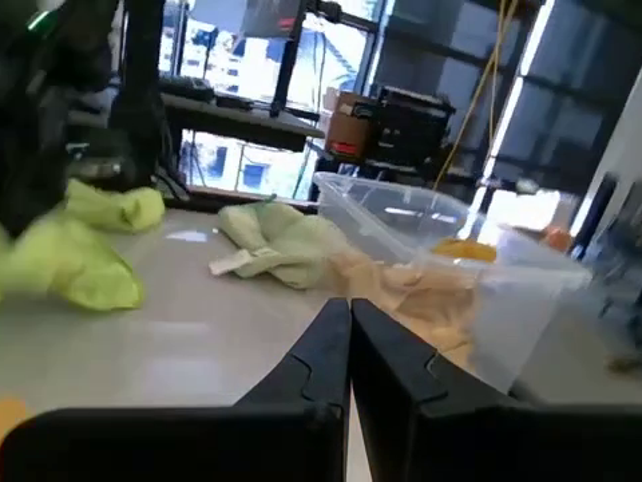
How far away does the pale green towel at (282, 241) sit from the point where this was shot in centimetres? Format: JSON
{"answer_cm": 60}
Give me the depth of the bright green towel at (10, 267). Answer in centimetres. Format: JSON
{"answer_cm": 31}
Is the gap between the camera and the bin at (518, 311) smaller than 60 cm? Format: JSON
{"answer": true}
From where the camera stands, is point (404, 392) or point (151, 213) closer? Format: JSON
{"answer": "point (404, 392)"}
